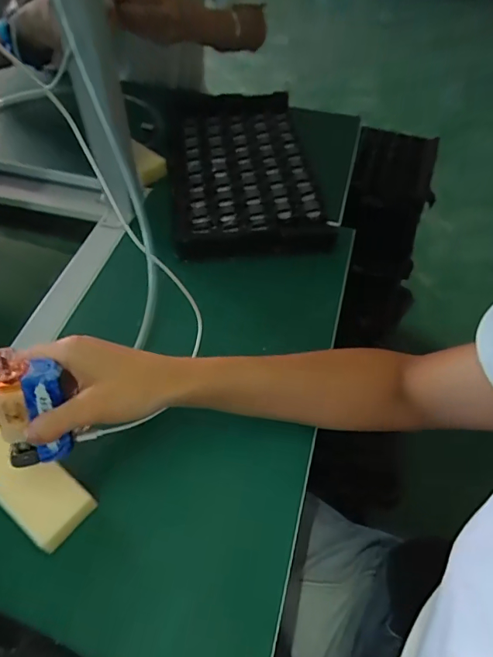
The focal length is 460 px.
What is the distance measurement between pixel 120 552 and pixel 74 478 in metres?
0.075

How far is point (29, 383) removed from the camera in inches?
12.91

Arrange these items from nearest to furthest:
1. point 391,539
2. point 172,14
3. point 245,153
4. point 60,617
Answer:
point 60,617 < point 391,539 < point 172,14 < point 245,153

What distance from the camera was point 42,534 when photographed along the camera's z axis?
362 mm

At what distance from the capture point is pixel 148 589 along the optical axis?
38.6 cm

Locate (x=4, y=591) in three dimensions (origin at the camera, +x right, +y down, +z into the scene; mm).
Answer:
(-195, 211, 368)

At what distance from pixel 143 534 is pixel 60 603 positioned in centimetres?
7.9

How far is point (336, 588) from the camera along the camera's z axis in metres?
0.484

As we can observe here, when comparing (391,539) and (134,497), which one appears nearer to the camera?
(134,497)

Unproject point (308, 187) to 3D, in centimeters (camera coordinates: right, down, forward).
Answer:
(8.6, -19.8, 64.1)

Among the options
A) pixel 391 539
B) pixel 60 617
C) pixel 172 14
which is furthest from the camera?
pixel 172 14

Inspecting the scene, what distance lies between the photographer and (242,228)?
577mm

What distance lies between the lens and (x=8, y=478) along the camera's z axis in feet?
1.250

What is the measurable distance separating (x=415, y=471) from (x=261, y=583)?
1.292ft

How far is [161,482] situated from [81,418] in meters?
0.112

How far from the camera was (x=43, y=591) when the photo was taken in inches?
14.55

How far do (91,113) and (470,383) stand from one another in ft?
1.517

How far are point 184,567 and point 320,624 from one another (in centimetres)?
18.0

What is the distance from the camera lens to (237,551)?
1.330 ft

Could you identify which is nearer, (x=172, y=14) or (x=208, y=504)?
(x=208, y=504)

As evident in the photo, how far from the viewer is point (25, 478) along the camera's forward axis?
1.261 ft

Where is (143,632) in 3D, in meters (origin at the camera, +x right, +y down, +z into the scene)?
(-0.083, 0.245, 0.368)

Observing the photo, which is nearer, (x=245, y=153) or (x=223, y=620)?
(x=223, y=620)
